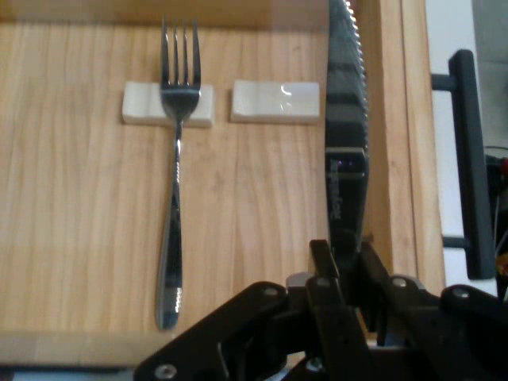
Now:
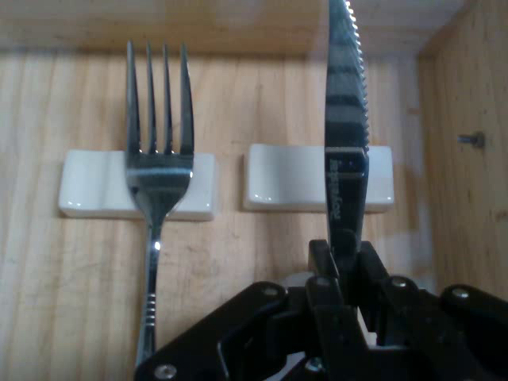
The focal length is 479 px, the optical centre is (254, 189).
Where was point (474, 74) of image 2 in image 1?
[365, 37]
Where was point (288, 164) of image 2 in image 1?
[257, 92]
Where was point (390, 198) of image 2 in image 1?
[317, 113]
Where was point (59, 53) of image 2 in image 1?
[116, 25]
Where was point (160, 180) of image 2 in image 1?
[181, 100]
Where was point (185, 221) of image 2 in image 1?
[195, 128]
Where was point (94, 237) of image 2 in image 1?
[141, 136]
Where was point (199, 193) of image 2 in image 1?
[204, 108]
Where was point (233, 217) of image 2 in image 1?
[224, 126]
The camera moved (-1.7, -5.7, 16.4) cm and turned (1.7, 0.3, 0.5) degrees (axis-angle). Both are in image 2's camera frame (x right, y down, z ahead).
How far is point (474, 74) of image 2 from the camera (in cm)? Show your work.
In image 1: (365, 37)
Lens distortion: small
Corrected for the turn = (365, 37) rotated by (-1.7, -0.3, -0.5) degrees = (360, 52)
Disparity in x = 360 - 474 = -114 px
Pixels from centre = 360 - 254 = 106 px
Depth = (focal length × move right - pixels from centre × move ahead) / disparity = (479 × (-1.7) - 106 × 16.4) / (-114) = (-814.3 - 1738.4) / (-114) = -2552.7 / (-114) = 22.4 cm
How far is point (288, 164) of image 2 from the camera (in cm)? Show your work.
In image 1: (257, 92)
Lens distortion: small
Corrected for the turn = (257, 92) rotated by (-1.7, -0.3, -0.5) degrees = (254, 107)
Disparity in y = 107 - 164 = -57 px
Pixels from centre = 107 - 189 = -82 px
Depth = (focal length × move down - pixels from centre × move ahead) / disparity = (479 × (-5.7) - (-82) × 16.4) / (-57) = (-2730.3 - (-1344.8)) / (-57) = -1385.5 / (-57) = 24.3 cm
